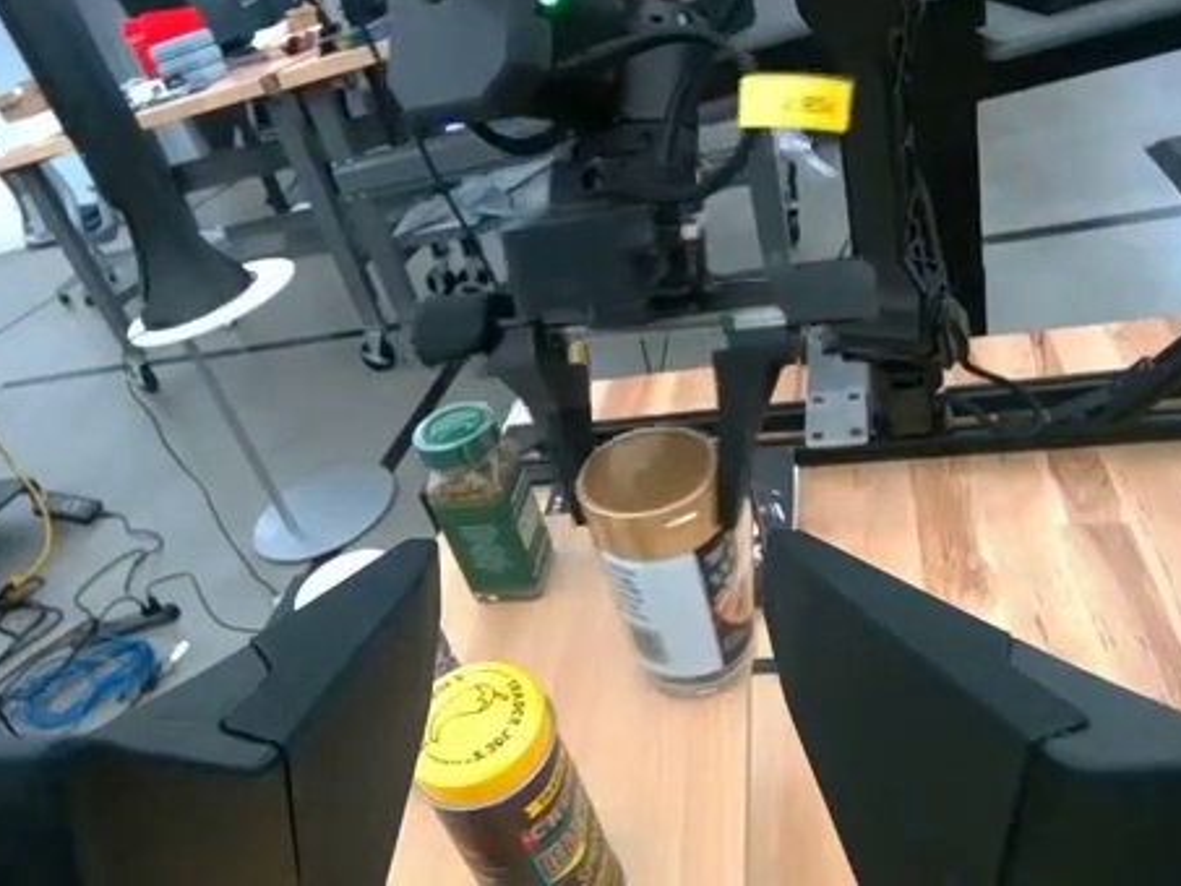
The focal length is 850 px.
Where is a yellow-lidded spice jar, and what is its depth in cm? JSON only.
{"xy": [496, 780], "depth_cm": 25.1}
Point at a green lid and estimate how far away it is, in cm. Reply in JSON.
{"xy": [457, 433], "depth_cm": 42.2}
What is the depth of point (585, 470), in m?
0.350
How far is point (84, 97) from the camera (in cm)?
168.1
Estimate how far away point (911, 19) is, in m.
0.526
